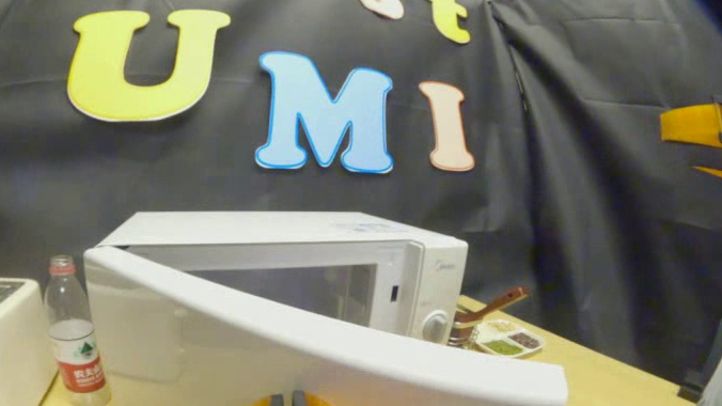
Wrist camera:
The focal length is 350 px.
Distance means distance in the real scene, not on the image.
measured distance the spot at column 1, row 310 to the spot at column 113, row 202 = 34.1 cm
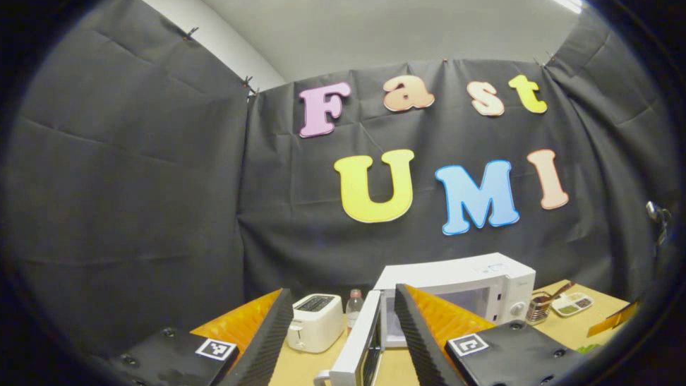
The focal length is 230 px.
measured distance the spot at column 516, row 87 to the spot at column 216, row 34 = 270.9 cm
